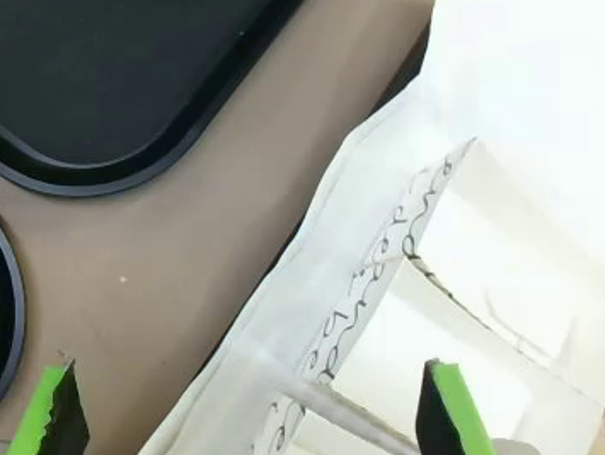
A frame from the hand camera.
Question: What's the spatial distance between point column 17, row 229 and point column 440, row 166 in m? Number only.
Answer: 0.173

Question: What's the spatial distance between point column 546, row 300 and point column 374, row 333 in m? Number only.
Answer: 0.079

Question: What's the spatial distance between point column 123, row 406 and point column 474, row 26 in m? Number only.
Answer: 0.223

Question: i need the depth for point column 474, row 26
In m, please. Number only.
Answer: 0.260

Question: Estimate the camera's range to point column 553, row 442. In m, please. Number only.
Answer: 0.223

Question: From the camera, how far is point column 546, row 300 in m? Number only.
Answer: 0.233

Question: From the camera, how far is point column 17, row 229 in m? Number only.
Answer: 0.238

Question: how far behind point column 374, row 333, depth-wise, is point column 123, row 406 in m? Number only.
Answer: 0.034

